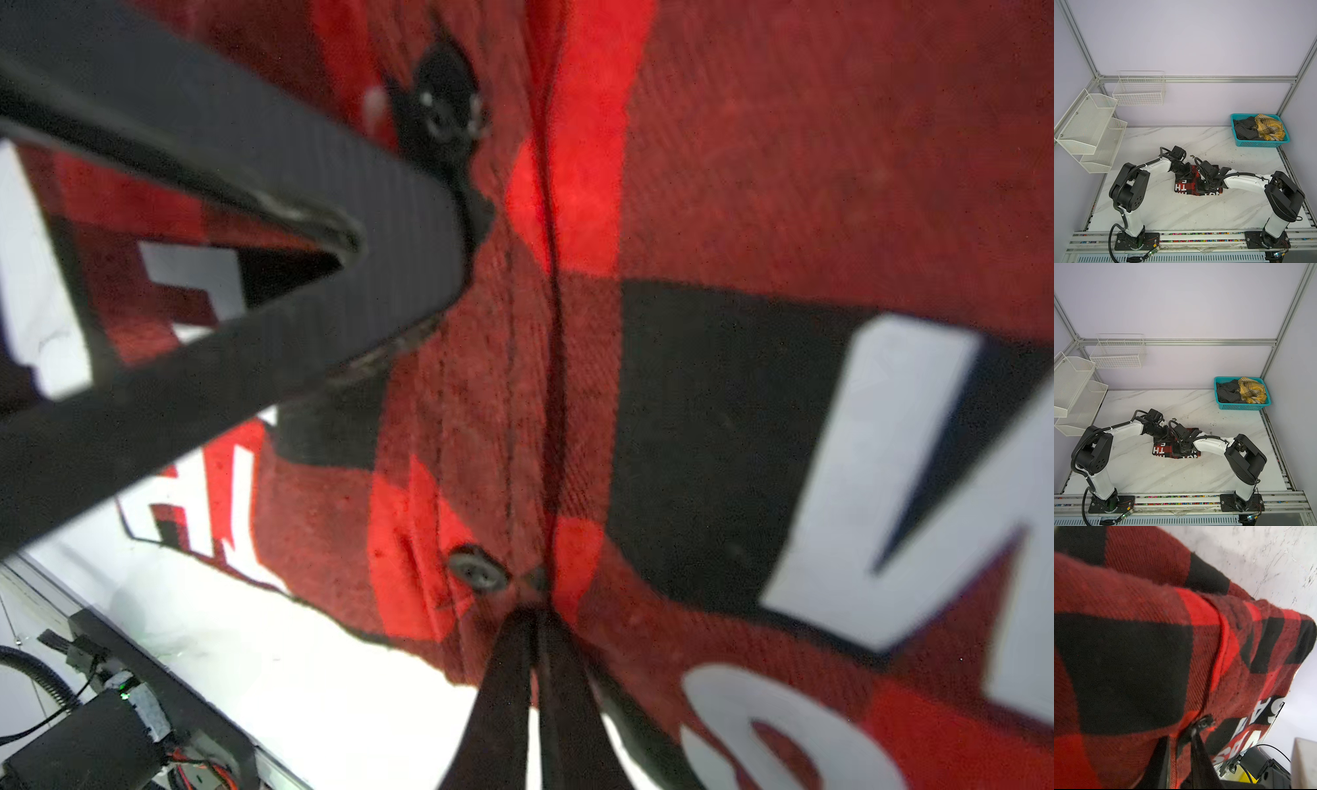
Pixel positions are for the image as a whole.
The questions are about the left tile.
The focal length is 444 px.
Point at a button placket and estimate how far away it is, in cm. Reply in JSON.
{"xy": [528, 534], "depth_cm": 7.9}
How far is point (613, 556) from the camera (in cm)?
7.8
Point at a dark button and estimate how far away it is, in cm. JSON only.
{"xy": [477, 568], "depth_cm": 8.4}
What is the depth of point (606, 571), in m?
0.079
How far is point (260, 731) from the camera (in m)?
0.245
